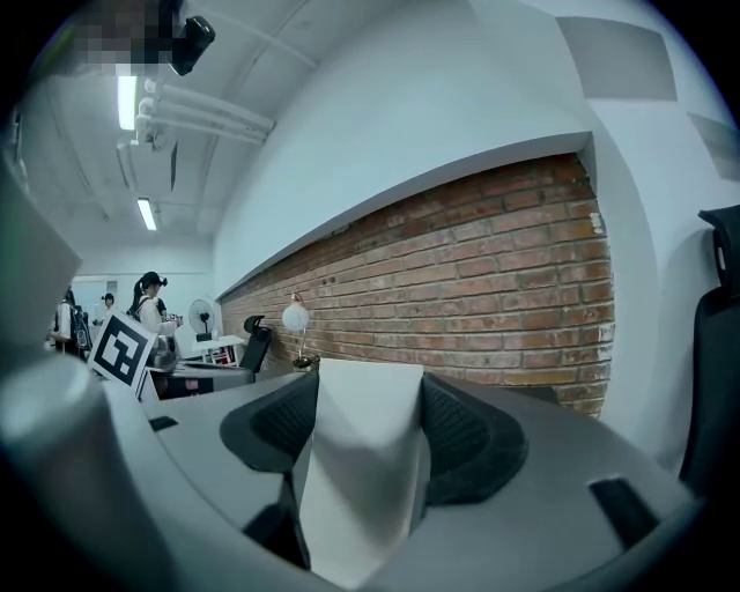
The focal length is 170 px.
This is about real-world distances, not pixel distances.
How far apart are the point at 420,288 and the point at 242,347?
2.38 metres

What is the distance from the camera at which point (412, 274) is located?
24.85 inches

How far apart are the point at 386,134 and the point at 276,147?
3.890 feet

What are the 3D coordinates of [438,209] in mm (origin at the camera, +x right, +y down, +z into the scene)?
(242, -291, 554)

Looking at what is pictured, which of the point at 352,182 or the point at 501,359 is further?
the point at 352,182

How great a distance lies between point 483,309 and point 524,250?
21.6 cm

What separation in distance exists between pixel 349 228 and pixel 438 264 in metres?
0.46

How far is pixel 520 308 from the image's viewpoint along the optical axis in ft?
1.37

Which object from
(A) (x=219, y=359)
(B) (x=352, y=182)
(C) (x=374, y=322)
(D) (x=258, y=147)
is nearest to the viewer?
(B) (x=352, y=182)

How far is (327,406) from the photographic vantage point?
86 millimetres

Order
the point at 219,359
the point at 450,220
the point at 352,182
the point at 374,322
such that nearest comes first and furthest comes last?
1. the point at 450,220
2. the point at 352,182
3. the point at 374,322
4. the point at 219,359

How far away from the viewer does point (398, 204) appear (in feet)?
2.12

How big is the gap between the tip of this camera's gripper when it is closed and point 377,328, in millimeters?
641

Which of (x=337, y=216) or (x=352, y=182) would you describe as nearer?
(x=352, y=182)

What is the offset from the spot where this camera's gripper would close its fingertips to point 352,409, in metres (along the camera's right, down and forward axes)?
(-0.002, 0.010, -0.022)

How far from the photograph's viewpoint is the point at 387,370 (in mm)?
92

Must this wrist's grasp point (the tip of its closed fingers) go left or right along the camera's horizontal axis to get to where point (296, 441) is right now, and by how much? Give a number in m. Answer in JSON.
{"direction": "left", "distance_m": 0.029}

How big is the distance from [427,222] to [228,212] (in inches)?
125.03

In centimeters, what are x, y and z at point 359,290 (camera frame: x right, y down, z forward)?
(-4.8, -1.0, 79.2)

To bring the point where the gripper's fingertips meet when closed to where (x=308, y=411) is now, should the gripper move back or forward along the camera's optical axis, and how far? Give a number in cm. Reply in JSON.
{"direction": "back", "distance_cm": 2.4}

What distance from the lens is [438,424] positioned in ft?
0.23

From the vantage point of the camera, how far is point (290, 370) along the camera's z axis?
85.1 cm

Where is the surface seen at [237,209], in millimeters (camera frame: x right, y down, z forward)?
(-1666, -1052, 1776)

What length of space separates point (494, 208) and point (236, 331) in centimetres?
349.8

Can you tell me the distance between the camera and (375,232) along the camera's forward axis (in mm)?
723

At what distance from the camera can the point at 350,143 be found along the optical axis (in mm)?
603
